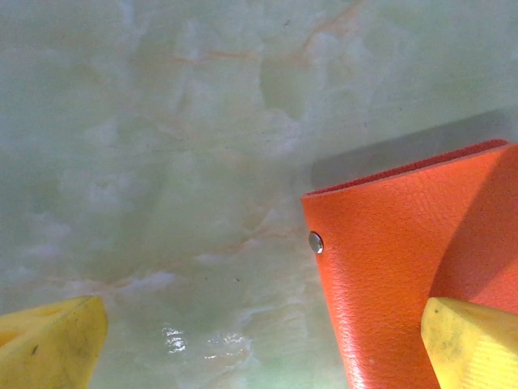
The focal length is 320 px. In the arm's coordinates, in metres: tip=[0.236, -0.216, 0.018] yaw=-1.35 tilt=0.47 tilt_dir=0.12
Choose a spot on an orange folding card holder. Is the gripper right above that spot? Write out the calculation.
Orange folding card holder: at (418, 231)
Going straight down, the gripper lands at: (261, 286)
Offset right in the image: about 0.043 m
Offset up in the image: about 0.020 m
Image right, in the arm's axes = (cos(yaw), sin(yaw)) = (cos(-1.35), sin(-1.35)) = (0.219, -0.976)
Image up, in the arm's axes = (-sin(yaw), cos(yaw)) = (0.976, 0.219)
Move = offset right * image right + offset up * image up = 0.043 * (0.219, -0.976) + 0.020 * (0.976, 0.219) = (0.029, -0.038) m
Goal = tip + move = (0.236, -0.216) + (0.029, -0.038) = (0.265, -0.254) m
Length of the move = sqrt(0.029^2 + (-0.038)^2) = 0.048 m
Lined up (within 0.02 m)? 0.048 >= 0.02, so no
